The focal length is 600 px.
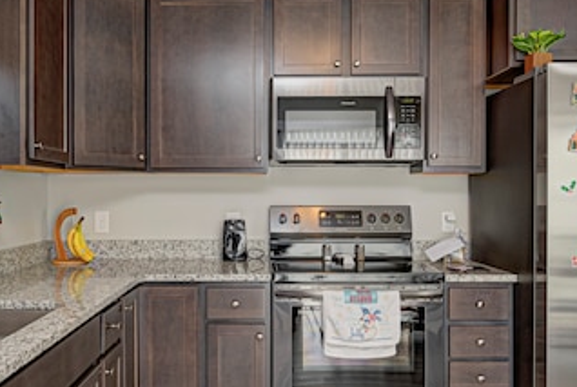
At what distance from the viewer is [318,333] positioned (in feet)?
9.17

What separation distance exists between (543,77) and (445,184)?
1012 mm

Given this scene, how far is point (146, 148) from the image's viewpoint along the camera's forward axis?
3.09 m

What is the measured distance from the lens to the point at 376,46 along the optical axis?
313cm

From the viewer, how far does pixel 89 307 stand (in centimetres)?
198

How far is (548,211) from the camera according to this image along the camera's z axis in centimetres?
252

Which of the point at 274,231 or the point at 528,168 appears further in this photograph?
the point at 274,231

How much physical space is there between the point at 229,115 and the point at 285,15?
0.59 meters

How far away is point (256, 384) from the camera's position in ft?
9.19

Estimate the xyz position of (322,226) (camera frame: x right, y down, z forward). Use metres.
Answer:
(0.18, 0.18, 3.33)

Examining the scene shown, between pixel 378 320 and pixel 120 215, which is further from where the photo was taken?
pixel 120 215

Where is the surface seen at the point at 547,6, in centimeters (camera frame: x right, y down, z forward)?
(121, -88, 292)

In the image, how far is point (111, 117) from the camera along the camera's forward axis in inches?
114

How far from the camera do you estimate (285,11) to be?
312 cm

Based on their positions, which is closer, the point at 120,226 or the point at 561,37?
the point at 561,37

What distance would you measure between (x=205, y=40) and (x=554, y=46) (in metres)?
1.69

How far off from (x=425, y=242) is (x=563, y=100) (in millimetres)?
1171

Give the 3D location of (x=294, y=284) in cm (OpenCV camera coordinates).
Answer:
(2, 43, 280)

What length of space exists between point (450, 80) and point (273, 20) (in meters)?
0.97

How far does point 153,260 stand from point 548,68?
2195 mm

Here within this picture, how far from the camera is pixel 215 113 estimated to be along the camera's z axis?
10.2ft
